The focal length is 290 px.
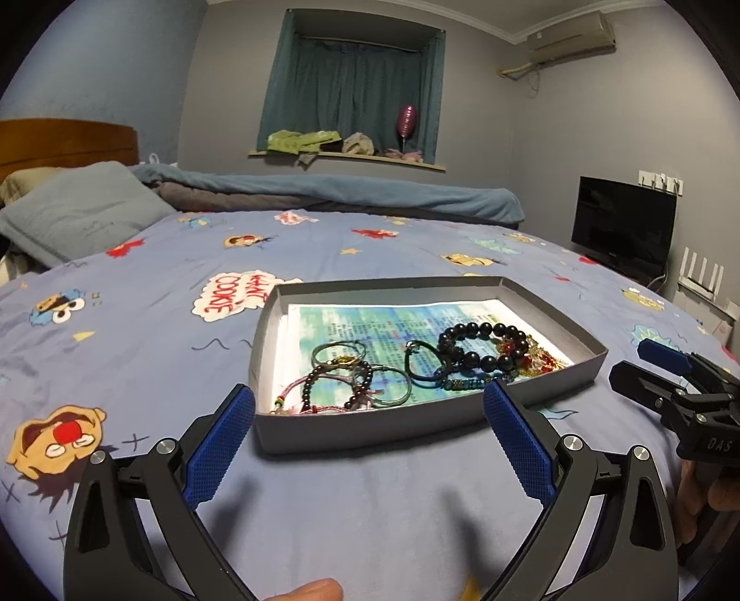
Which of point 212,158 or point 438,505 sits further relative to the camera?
point 212,158

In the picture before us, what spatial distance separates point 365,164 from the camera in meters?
2.125

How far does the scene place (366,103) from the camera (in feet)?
7.808

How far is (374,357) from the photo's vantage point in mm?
244

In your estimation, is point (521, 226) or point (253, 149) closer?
point (253, 149)

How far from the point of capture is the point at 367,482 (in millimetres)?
132

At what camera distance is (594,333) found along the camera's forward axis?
29.5 cm

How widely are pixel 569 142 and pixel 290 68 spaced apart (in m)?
2.444

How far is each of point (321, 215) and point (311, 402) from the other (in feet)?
3.022

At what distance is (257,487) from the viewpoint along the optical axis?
12.1 cm

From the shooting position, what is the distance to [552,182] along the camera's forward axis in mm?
1747

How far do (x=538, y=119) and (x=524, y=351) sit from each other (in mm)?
2579

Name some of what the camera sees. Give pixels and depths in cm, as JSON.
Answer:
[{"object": "bed", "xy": [370, 259], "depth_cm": 52.7}]

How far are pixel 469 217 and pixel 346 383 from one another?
3.785 ft

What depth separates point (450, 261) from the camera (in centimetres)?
56.1

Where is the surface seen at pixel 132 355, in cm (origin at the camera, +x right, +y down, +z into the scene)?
(-22.1, 4.6, 19.3)

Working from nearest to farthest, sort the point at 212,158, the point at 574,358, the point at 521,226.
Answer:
the point at 574,358
the point at 212,158
the point at 521,226

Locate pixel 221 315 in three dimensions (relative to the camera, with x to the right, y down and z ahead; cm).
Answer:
(-16.1, 1.1, 27.9)
